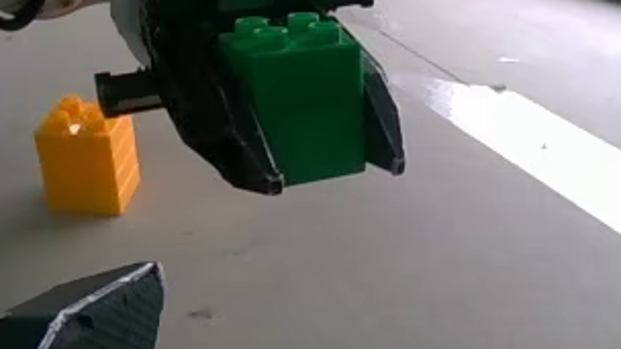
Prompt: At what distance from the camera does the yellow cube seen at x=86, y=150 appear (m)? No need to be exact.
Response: 0.32 m.

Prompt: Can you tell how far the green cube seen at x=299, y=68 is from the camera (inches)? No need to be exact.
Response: 8 in.

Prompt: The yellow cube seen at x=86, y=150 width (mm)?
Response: 39 mm.

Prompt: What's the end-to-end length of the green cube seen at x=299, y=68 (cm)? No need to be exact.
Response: 4 cm.

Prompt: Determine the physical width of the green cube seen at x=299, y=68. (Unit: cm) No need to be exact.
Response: 3 cm.

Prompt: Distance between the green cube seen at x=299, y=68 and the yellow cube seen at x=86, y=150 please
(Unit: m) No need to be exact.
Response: 0.14 m.

